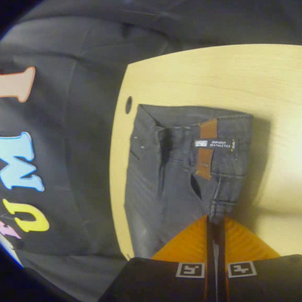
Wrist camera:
**Question:** Could you tell me how far apart the spot at pixel (261, 70) and the spot at pixel (239, 71) really are?
**Answer:** 3.0 cm.

**Question:** Order the spot at pixel (241, 108) and the spot at pixel (72, 161) by distance to the camera: which is closest?
**Answer:** The spot at pixel (241, 108).

**Question:** Determine whether the spot at pixel (261, 70) is positioned farther from the camera than the spot at pixel (239, 71).
**Answer:** No.

**Question:** I want to know how far the spot at pixel (287, 245) is from the spot at pixel (280, 167).
**Answer:** 9.7 cm.

**Question:** What's the distance to the spot at pixel (287, 245) from the camera position?
**Answer:** 9.8 cm.

**Question:** What's the distance from my viewpoint to the spot at pixel (266, 54)?
**Answer:** 11.6 cm.

